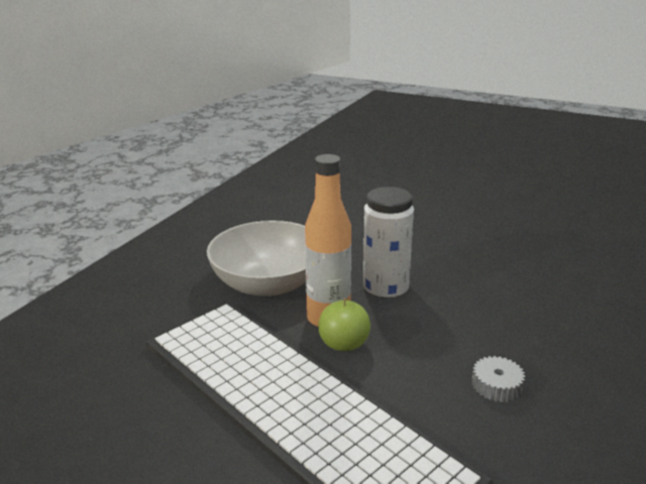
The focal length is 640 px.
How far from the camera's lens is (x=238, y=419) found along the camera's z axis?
691 mm

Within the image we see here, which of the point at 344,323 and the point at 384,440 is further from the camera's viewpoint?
the point at 344,323

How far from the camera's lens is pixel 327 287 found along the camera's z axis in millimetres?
830

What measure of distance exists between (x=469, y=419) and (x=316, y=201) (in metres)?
0.314

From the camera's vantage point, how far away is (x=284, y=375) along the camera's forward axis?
0.753 metres

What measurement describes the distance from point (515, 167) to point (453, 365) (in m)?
0.701

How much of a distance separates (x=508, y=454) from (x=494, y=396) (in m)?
0.082

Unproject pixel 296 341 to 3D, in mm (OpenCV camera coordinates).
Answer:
(-35, 130, 835)

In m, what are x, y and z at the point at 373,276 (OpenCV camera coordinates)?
(0.072, 0.050, 0.907)

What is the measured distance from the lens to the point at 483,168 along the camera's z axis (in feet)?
4.468

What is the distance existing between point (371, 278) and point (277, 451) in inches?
12.95

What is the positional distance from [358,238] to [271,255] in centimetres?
16.5

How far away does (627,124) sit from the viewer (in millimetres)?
1616

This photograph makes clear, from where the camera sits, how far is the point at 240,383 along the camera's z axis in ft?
2.418

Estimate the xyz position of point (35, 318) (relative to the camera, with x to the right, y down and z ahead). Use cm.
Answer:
(-40.1, 10.6, 88.8)

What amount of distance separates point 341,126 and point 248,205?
510 mm

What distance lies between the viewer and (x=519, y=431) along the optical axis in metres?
0.690

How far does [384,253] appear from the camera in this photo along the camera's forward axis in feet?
2.897

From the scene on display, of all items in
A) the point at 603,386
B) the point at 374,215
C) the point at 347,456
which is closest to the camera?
the point at 347,456

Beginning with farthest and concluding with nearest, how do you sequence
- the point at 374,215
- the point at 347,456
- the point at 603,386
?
1. the point at 374,215
2. the point at 603,386
3. the point at 347,456

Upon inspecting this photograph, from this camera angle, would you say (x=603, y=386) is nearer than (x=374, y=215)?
Yes

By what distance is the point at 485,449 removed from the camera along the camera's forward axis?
66.8 centimetres
